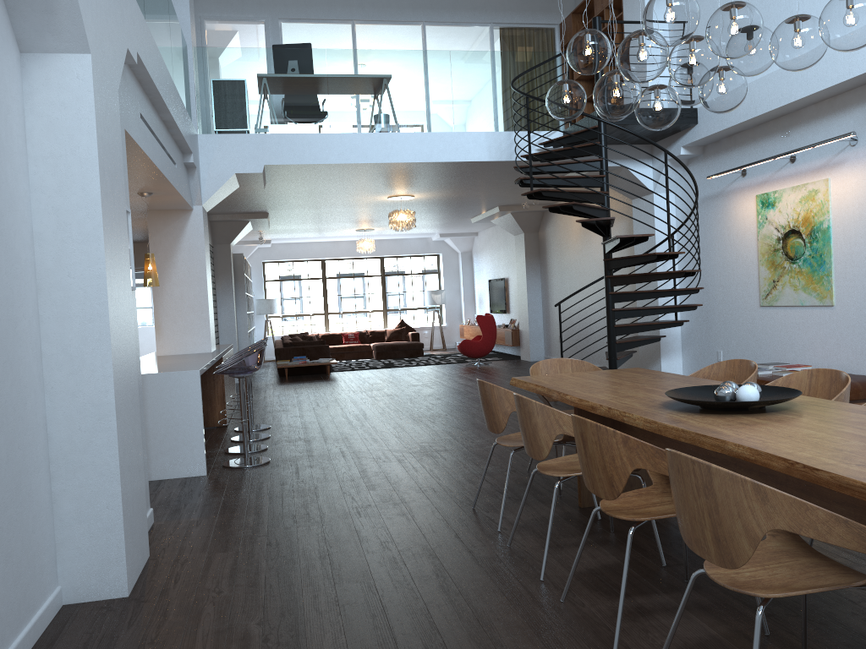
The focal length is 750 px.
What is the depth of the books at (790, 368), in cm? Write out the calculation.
Opposite edges: (774, 367), (811, 367)
Real size ≈ 36.0 cm
Size in the image = 811 - 774 = 37 px
Distance = focal length * real size / size in the image = 750 * 36.0 / 37 = 729.7 cm
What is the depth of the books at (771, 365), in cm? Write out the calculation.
Opposite edges: (757, 365), (790, 363)
Real size ≈ 32.6 cm
Size in the image = sqrt((790 - 757)^2 + (365 - 363)^2) = 33 px
Distance = focal length * real size / size in the image = 750 * 32.6 / 33 = 740.9 cm
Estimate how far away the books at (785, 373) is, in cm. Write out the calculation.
Opposite edges: (772, 376), (800, 371)
Real size ≈ 25.4 cm
Size in the image = sqrt((800 - 772)^2 + (376 - 371)^2) = 28 px
Distance = focal length * real size / size in the image = 750 * 25.4 / 28 = 680.4 cm
